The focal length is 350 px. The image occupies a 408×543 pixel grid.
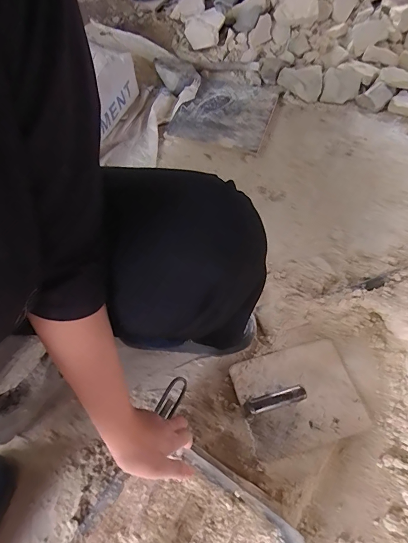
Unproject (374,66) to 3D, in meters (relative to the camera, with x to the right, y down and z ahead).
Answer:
(0.453, -0.547, 0.933)

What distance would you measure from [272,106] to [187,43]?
342 millimetres

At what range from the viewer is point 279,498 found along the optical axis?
53.8 centimetres

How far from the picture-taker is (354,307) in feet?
2.17

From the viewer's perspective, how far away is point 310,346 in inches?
26.06

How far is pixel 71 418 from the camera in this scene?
2.042ft

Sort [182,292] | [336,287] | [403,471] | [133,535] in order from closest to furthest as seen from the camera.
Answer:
1. [182,292]
2. [133,535]
3. [403,471]
4. [336,287]

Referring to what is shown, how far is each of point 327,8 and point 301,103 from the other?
0.30 meters

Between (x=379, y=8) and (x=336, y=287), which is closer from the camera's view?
(x=336, y=287)

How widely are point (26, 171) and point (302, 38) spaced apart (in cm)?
103.3

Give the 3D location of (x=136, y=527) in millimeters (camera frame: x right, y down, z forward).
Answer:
(-85, 322, 441)

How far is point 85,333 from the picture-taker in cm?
33.7

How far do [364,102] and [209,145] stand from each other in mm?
421

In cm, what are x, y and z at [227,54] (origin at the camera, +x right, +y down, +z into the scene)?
(6.6, -61.5, 99.4)

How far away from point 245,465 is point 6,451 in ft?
1.34

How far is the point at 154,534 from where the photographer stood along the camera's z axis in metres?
0.43

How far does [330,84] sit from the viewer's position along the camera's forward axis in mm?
909

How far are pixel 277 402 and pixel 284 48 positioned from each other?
3.056ft

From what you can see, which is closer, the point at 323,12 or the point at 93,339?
the point at 93,339

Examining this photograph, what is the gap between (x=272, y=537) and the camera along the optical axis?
43.4 centimetres

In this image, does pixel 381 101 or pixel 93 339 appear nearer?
pixel 93 339

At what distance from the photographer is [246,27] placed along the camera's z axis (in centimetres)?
97.3

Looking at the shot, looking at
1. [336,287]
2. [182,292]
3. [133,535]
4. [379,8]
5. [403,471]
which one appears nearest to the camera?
[182,292]
